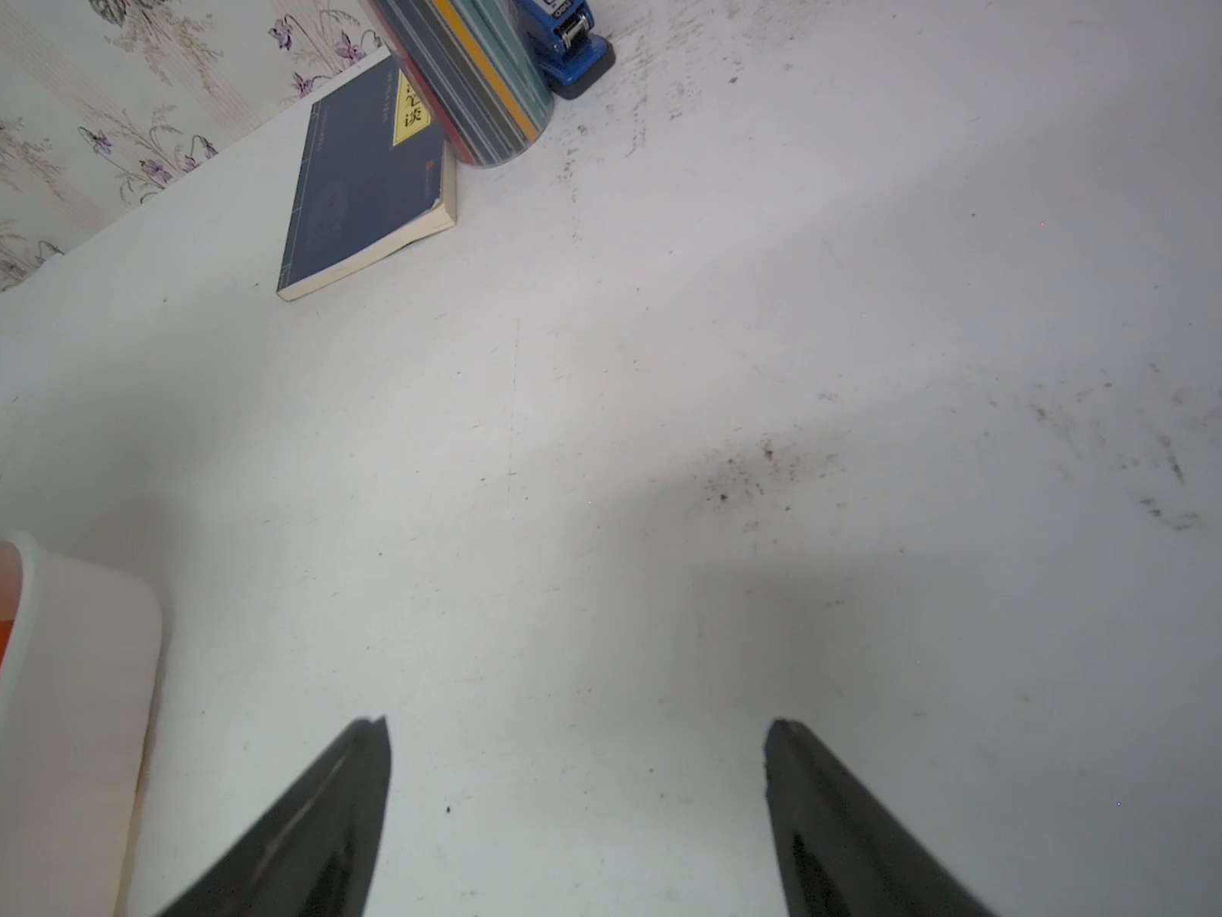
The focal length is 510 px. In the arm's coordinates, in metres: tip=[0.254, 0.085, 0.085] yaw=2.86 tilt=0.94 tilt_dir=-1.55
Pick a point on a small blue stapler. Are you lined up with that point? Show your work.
Small blue stapler: pixel (564, 39)
Where the gripper would land if lowered vertically: (662, 731)
Error right in the picture ≈ -0.025 m
Error up in the picture ≈ 0.313 m
Picture right, in the arm's axes = (cos(yaw), sin(yaw)) = (cos(2.86), sin(2.86)) = (-0.961, 0.278)
Picture up, in the arm's axes = (-sin(yaw), cos(yaw)) = (-0.278, -0.961)
Move = error right * picture right + error up * picture up = -0.025 * (-0.961, 0.278) + 0.313 * (-0.278, -0.961) = (-0.063, -0.308) m
Target = tip + move = (0.254, 0.085) + (-0.063, -0.308) = (0.191, -0.223) m
Distance to move = sqrt((-0.063)^2 + (-0.308)^2) = 0.314 m
Lined up (within 0.02 m)? 0.314 >= 0.02, so no
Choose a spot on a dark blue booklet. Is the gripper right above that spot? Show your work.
Dark blue booklet: pixel (366, 182)
Where the gripper would land if lowered vertically: (662, 731)
Error right in the picture ≈ -0.169 m
Error up in the picture ≈ 0.294 m
Picture right, in the arm's axes = (cos(yaw), sin(yaw)) = (cos(2.86), sin(2.86)) = (-0.961, 0.278)
Picture up, in the arm's axes = (-sin(yaw), cos(yaw)) = (-0.278, -0.961)
Move = error right * picture right + error up * picture up = -0.169 * (-0.961, 0.278) + 0.294 * (-0.278, -0.961) = (0.081, -0.330) m
Target = tip + move = (0.254, 0.085) + (0.081, -0.330) = (0.335, -0.245) m
Distance to move = sqrt(0.081^2 + (-0.330)^2) = 0.340 m
Lined up (within 0.02 m)? 0.340 >= 0.02, so no
